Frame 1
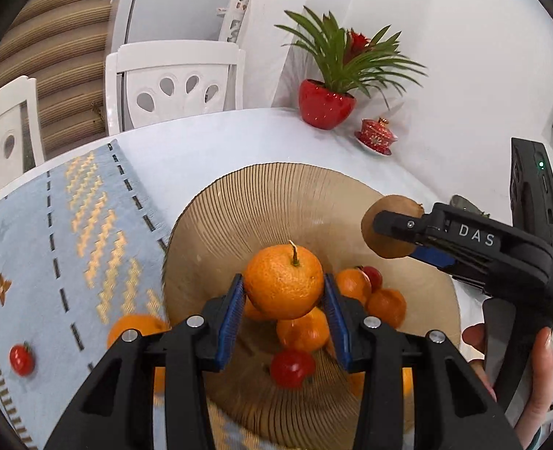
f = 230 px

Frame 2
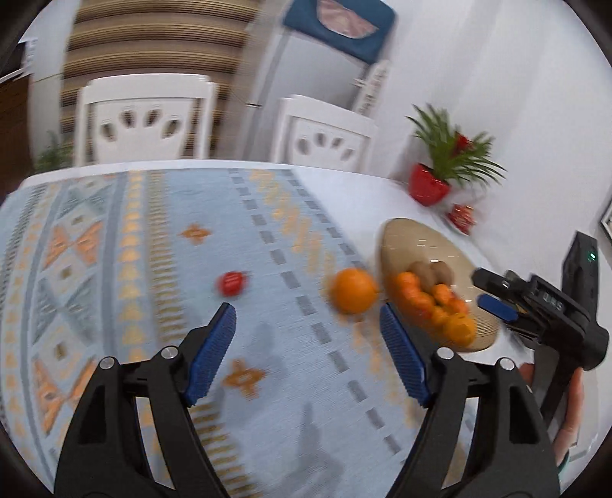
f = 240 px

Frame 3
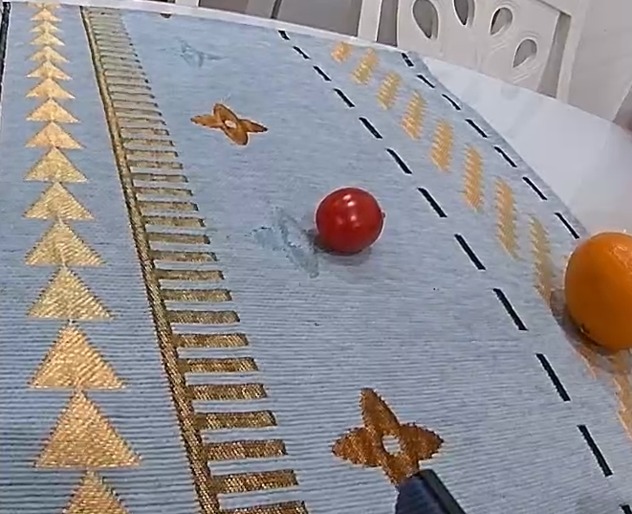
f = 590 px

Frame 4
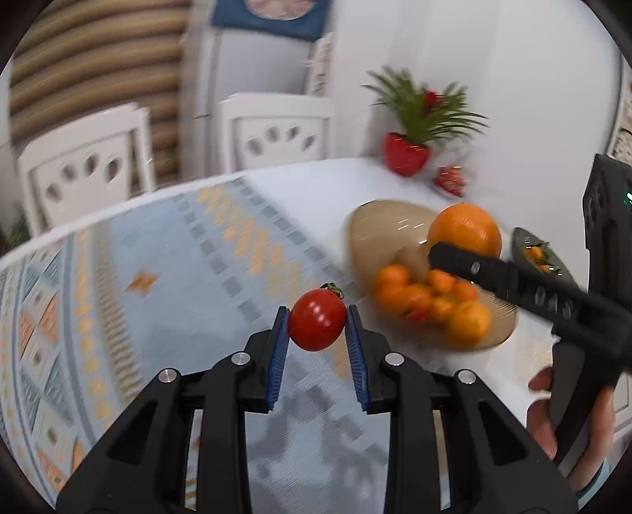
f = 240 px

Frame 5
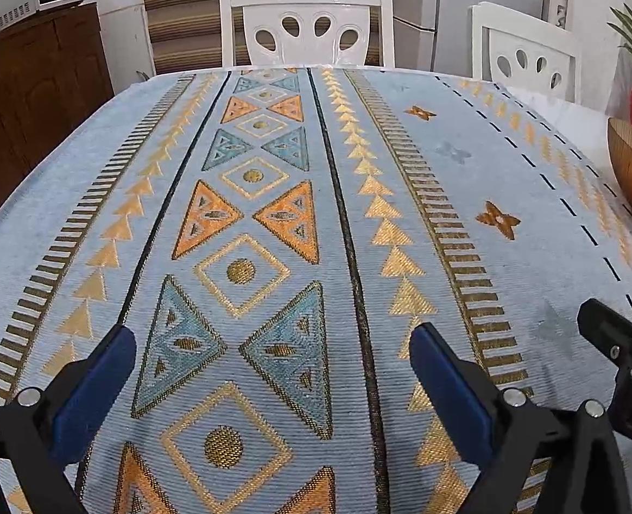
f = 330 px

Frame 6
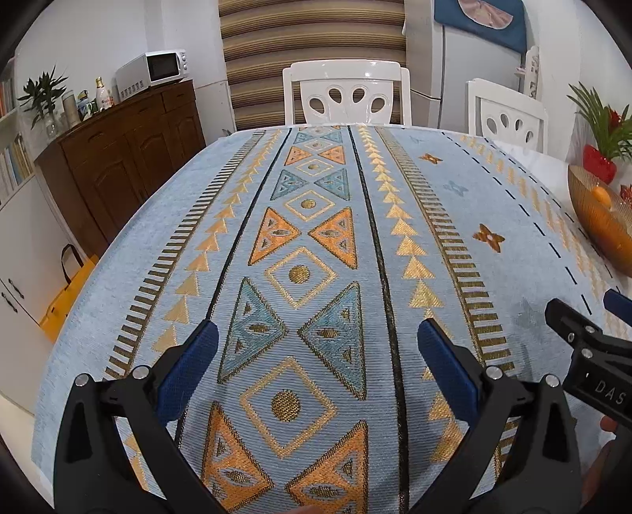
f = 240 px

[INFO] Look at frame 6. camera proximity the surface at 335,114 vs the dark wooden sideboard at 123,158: The surface at 335,114.
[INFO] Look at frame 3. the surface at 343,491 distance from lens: 7 inches.
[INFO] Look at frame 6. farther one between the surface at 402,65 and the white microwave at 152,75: The surface at 402,65.
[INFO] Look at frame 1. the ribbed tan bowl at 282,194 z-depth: 9 inches.
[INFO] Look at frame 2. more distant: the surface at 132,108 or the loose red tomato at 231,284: The surface at 132,108.
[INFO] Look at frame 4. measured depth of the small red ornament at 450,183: 24 inches.
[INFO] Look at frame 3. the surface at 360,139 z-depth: 14 inches.
